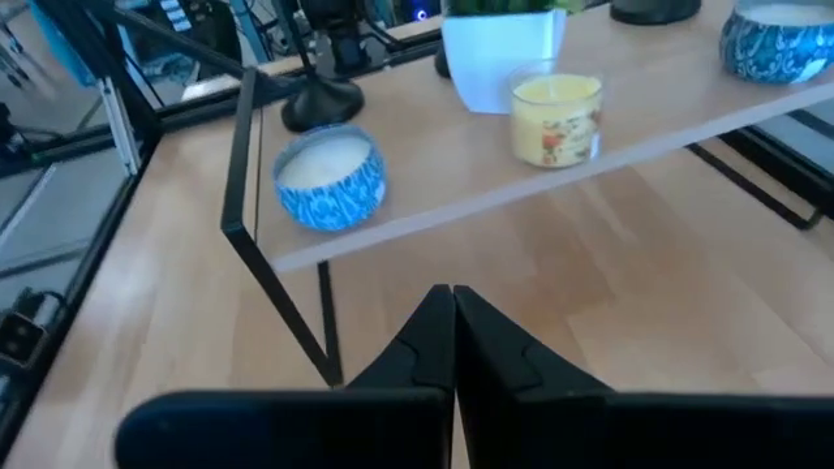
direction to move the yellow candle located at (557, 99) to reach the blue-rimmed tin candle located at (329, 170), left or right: left
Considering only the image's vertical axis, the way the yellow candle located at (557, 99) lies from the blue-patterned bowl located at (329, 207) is up.
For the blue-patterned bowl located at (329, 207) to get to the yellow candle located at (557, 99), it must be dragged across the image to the right.
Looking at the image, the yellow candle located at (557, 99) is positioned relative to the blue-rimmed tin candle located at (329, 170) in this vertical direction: up.
